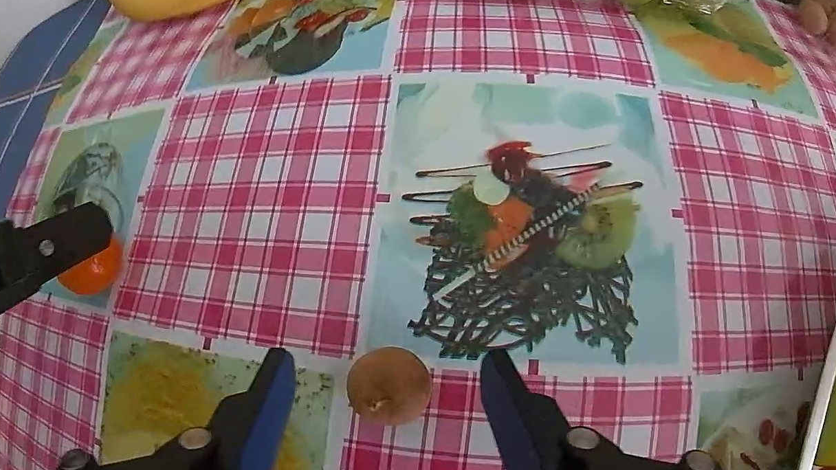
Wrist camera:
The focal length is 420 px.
### Which way, right or left in the camera's view, would the kiwi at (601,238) move if kicked on the side turned away from the small brown fruit at (387,380)?
Left.

### Copying the photo's arrangement of the kiwi and the small brown fruit at (387,380) onto a shelf, which side would the kiwi occupy, left or right?
Right.

### With a gradient filter shading the lower part of the frame, which of the small brown fruit at (387,380) or the kiwi receives heavier shading?
The small brown fruit.

